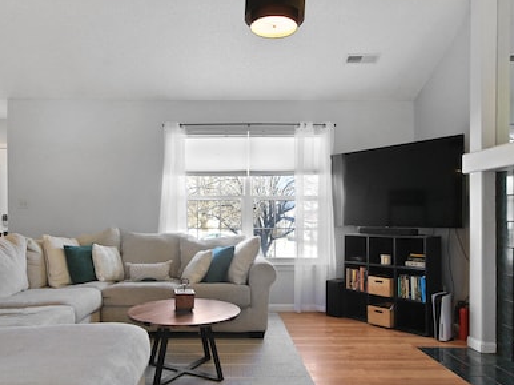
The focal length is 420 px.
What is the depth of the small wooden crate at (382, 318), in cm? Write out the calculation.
Edge pixels: (366, 316), (394, 316)
True span ≈ 27.0 cm
Span in the image = 394 - 366 = 28 px
Distance from the camera = focal length × true span / span in the image = 420 × 27.0 / 28 = 405.0 cm
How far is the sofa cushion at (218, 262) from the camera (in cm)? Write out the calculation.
Edge pixels: (223, 246), (214, 283)
True span ≈ 34.7 cm
Span in the image = √((223 - 214)² + (283 - 246)²) = 38 px
Distance from the camera = focal length × true span / span in the image = 420 × 34.7 / 38 = 383.5 cm
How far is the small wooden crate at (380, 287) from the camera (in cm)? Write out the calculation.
Edge pixels: (366, 286), (393, 286)
True span ≈ 26.7 cm
Span in the image = 393 - 366 = 27 px
Distance from the camera = focal length × true span / span in the image = 420 × 26.7 / 27 = 415.3 cm
